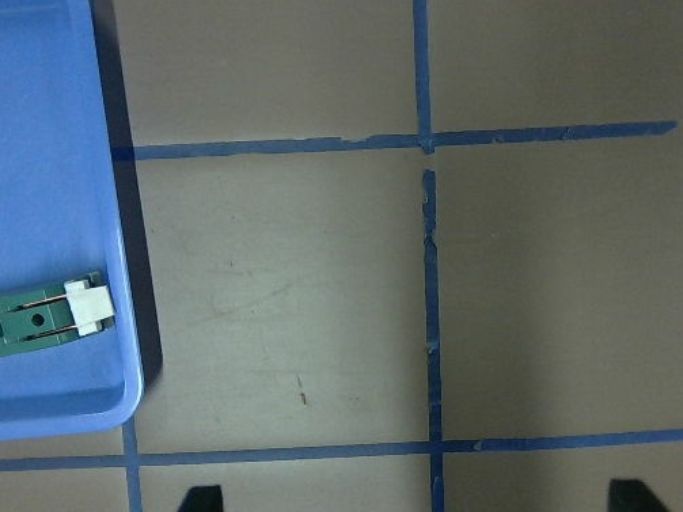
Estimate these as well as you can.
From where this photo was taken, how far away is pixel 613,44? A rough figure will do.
45 centimeters
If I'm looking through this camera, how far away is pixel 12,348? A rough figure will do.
46 centimeters
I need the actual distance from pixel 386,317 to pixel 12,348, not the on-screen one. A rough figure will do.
27 centimeters
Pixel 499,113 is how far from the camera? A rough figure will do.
46 centimeters
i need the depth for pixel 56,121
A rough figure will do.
47 centimeters
